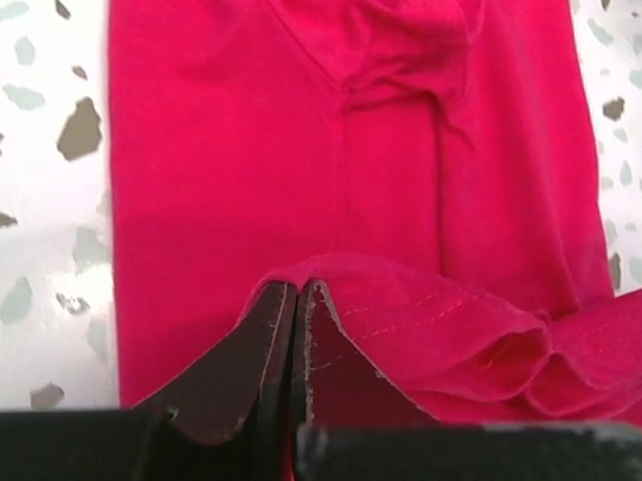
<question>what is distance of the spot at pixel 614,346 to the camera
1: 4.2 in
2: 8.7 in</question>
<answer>2</answer>
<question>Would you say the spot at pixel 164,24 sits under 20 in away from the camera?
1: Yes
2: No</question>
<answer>1</answer>
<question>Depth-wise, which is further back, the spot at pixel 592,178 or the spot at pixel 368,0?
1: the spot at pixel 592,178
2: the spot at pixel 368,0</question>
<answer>1</answer>
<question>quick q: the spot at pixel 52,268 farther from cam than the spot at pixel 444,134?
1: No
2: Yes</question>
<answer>1</answer>
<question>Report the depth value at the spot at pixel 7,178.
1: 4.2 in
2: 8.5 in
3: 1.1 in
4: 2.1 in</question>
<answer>2</answer>
